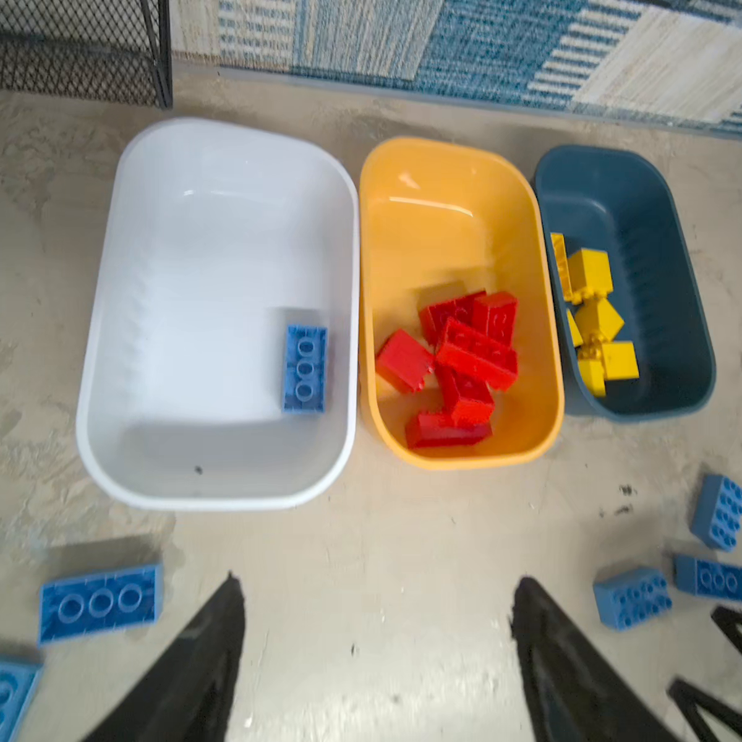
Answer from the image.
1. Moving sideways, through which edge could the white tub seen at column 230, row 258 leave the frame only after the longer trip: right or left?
Right
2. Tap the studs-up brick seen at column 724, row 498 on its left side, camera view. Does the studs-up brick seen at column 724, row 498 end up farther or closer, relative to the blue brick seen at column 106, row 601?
Farther
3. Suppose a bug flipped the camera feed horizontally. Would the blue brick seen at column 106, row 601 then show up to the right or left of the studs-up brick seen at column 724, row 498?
Right
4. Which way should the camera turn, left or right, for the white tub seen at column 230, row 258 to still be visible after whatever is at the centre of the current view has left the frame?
Left
